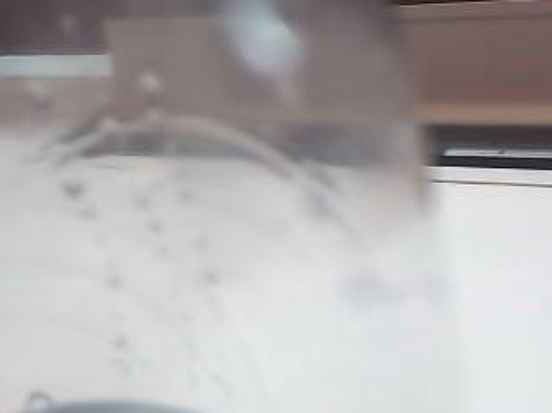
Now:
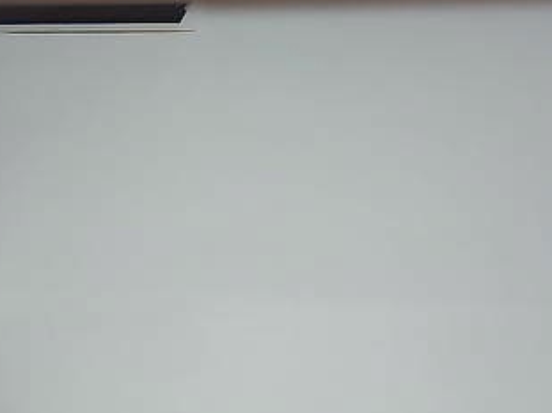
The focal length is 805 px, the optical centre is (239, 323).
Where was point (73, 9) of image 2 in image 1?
[509, 140]
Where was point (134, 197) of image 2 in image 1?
out of view
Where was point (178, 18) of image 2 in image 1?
out of view
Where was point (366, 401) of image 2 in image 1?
out of view
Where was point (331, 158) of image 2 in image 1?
out of view
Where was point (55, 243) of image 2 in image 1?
out of view
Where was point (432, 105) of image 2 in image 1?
out of view
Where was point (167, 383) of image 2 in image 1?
out of view
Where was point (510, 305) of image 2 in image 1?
out of view
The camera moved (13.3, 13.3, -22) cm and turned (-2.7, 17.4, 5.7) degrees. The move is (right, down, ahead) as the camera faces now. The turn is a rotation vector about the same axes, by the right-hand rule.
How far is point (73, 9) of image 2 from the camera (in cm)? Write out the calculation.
Same point in image 1: (509, 140)
Lens distortion: small
Corrected for the turn = (509, 140) rotated by (2.7, -17.4, -5.7) degrees = (237, 96)
Disparity in x = 237 - 73 = 164 px
Pixels from centre = 237 - 239 = -2 px
Depth = (focal length * move right - pixels from centre * move ahead) / disparity = (805 * 13.3 - (-2) * (-22)) / 164 = (10706.5 - 44) / 164 = 10662.5 / 164 = 65.0 cm
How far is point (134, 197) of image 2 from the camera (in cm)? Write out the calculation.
Same point in image 1: out of view, so can't triangulate
Estimated depth: about 41.3 cm
